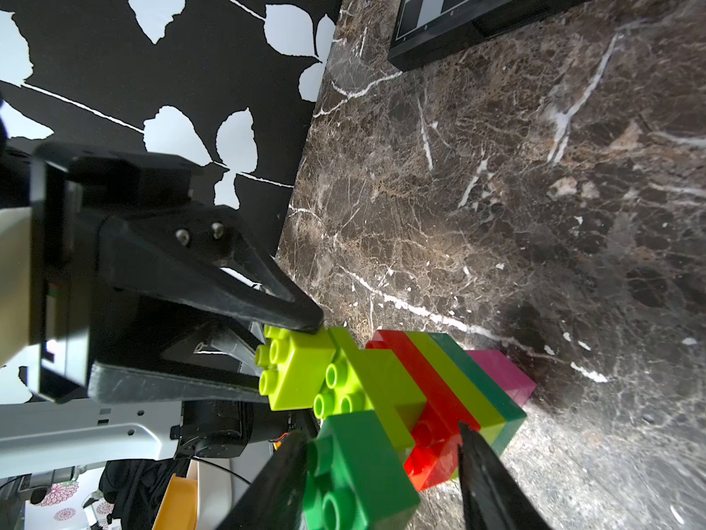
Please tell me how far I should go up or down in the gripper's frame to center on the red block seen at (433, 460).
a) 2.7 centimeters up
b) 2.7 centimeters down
b) 2.7 centimeters down
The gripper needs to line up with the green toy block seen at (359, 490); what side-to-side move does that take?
0.6 centimeters to the left
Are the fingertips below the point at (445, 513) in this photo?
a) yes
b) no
b) no
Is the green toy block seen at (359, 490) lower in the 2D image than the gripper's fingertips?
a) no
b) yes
b) yes
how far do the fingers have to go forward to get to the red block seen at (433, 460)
1.2 centimeters
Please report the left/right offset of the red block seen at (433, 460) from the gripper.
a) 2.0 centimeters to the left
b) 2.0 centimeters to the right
b) 2.0 centimeters to the right
